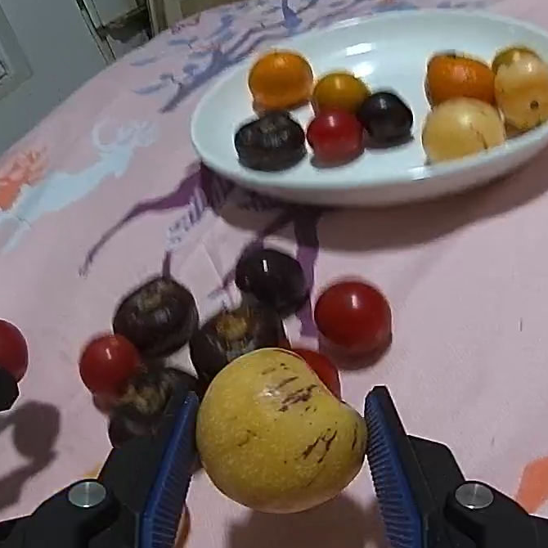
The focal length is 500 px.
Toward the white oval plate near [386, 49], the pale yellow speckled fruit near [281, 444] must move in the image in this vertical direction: up.
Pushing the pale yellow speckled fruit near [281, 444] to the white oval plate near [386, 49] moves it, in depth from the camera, farther
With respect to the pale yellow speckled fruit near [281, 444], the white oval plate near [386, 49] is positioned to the right in the frame.
